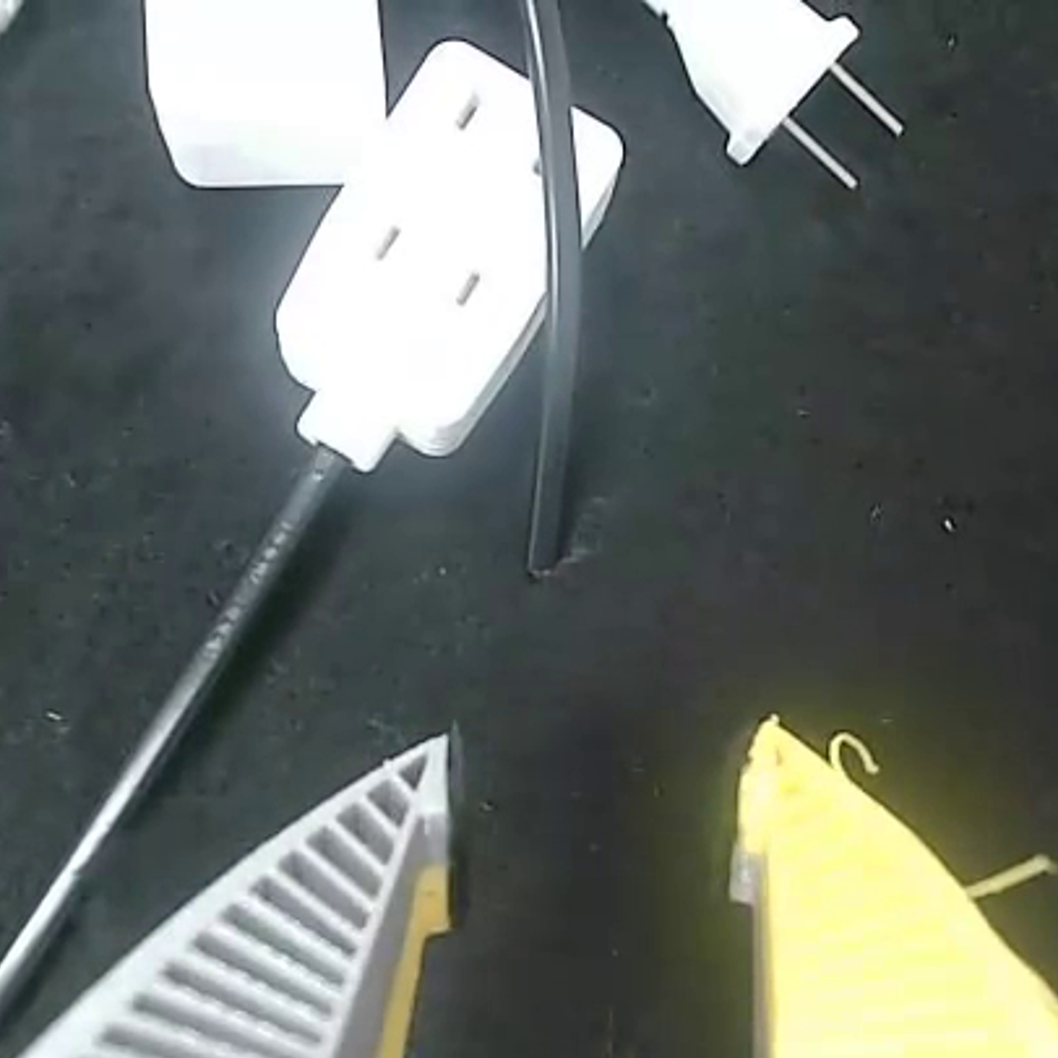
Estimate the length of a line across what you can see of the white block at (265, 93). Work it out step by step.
True size ≈ 2.9 cm
Opposite edges: (152, 93), (384, 93)
Size in the image = 384 - 152 = 232 px
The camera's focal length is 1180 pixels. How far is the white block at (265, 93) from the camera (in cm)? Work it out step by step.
Distance from the camera = focal length * true size / size in the image = 1180 * 2.9 / 232 = 14.8 cm
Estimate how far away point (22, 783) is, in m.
0.153
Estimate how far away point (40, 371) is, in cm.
16.0
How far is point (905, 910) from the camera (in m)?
0.095
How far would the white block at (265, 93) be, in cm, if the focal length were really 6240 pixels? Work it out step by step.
Distance from the camera = focal length * true size / size in the image = 6240 * 2.9 / 232 = 78.0 cm
